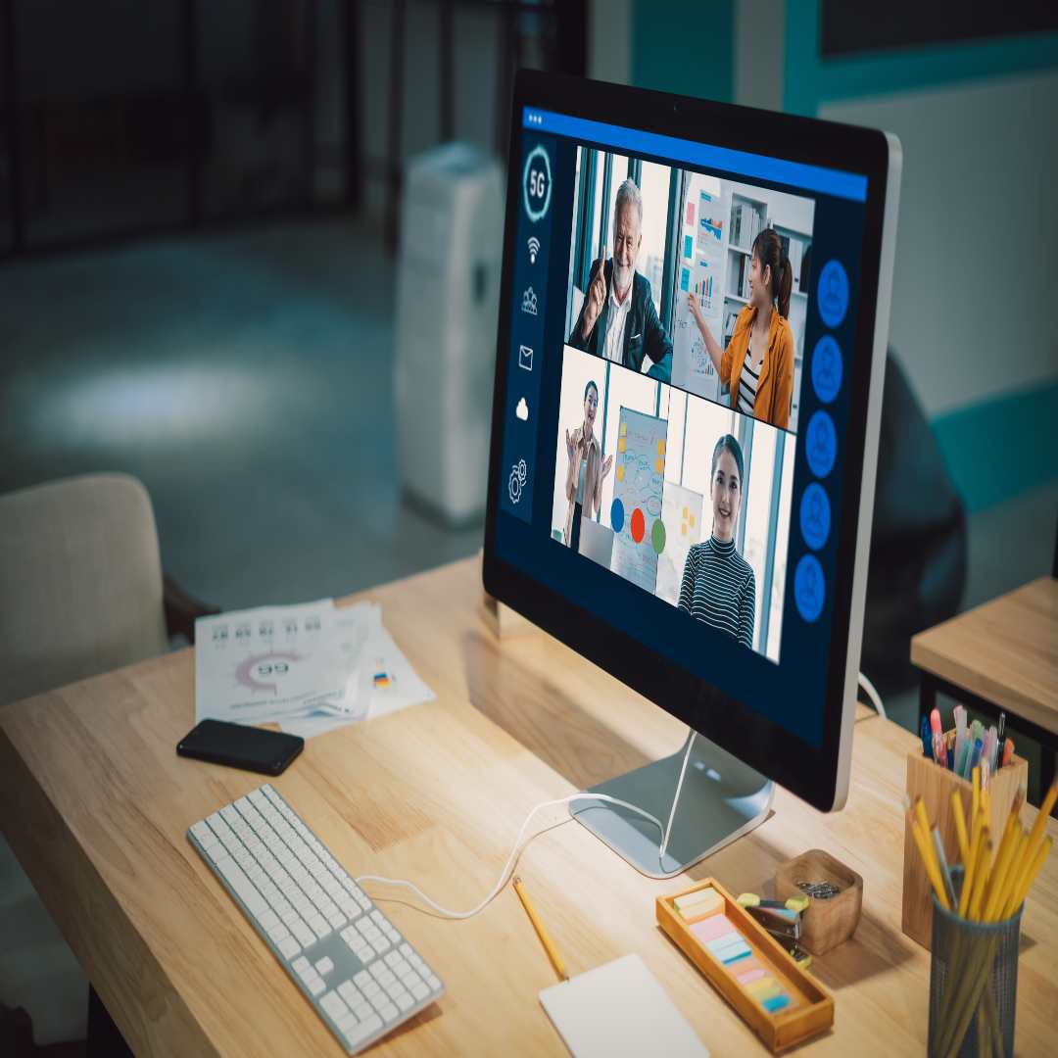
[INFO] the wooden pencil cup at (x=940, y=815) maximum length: 0.12 meters
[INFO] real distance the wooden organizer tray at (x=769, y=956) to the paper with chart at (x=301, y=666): 0.48 meters
